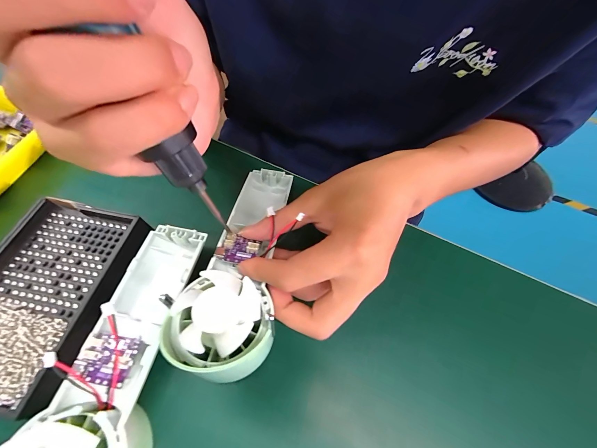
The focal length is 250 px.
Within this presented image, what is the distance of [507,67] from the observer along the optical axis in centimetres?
21.5

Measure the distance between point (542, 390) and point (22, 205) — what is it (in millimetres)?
591

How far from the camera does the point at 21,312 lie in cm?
17.4

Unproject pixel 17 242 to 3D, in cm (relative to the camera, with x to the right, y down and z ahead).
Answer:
(-22.0, 1.4, 19.8)

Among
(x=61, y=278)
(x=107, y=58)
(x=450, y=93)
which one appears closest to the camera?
(x=107, y=58)

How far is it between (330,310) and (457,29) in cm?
24.4

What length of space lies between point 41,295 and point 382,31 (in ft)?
1.123

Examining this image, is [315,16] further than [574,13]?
Yes

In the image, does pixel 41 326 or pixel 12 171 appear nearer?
pixel 41 326

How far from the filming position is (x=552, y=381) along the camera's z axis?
28.0cm

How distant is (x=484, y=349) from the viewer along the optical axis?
1.388 feet

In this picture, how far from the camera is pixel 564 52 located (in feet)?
0.603

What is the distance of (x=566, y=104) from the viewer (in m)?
0.238

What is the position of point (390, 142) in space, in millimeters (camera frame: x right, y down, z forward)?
(112, -99, 308)

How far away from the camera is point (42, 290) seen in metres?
0.185

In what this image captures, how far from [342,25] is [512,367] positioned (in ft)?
1.567

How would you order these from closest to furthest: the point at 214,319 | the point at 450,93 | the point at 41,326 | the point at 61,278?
the point at 214,319
the point at 41,326
the point at 61,278
the point at 450,93

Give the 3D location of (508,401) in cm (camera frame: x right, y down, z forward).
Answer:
(28.6, 24.2, 34.6)

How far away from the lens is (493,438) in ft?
1.117

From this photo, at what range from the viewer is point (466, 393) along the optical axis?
1.379 feet

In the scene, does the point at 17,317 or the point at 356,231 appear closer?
the point at 356,231

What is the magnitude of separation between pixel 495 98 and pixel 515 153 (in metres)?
0.081

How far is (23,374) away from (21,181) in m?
0.201
